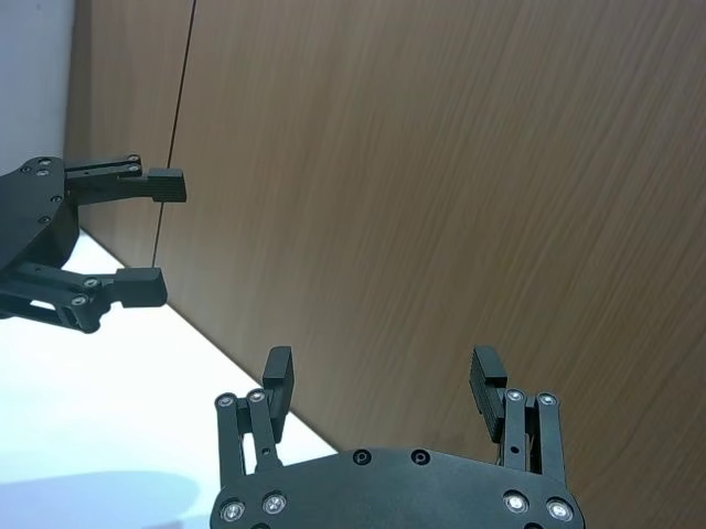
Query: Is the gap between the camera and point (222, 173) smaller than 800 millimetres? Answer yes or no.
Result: Yes
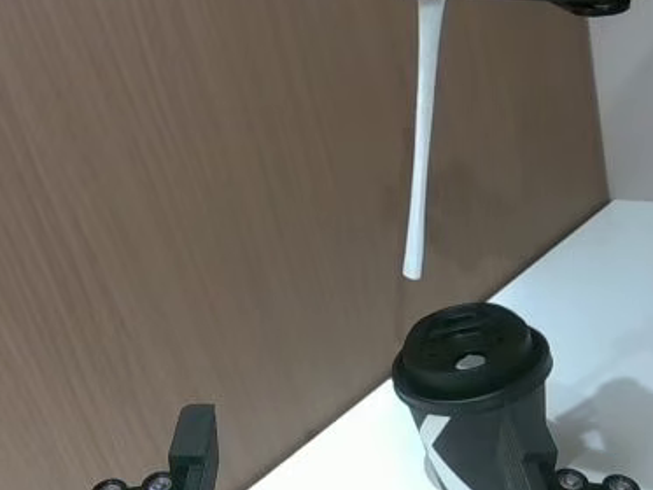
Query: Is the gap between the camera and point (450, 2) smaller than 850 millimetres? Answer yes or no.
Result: Yes
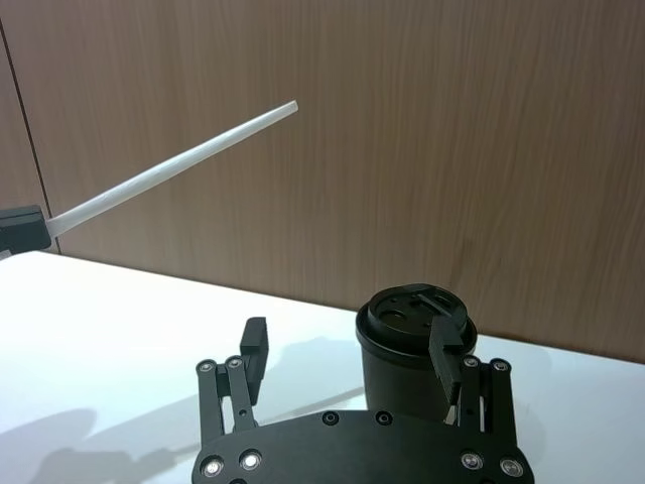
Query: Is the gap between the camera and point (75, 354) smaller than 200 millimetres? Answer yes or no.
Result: No
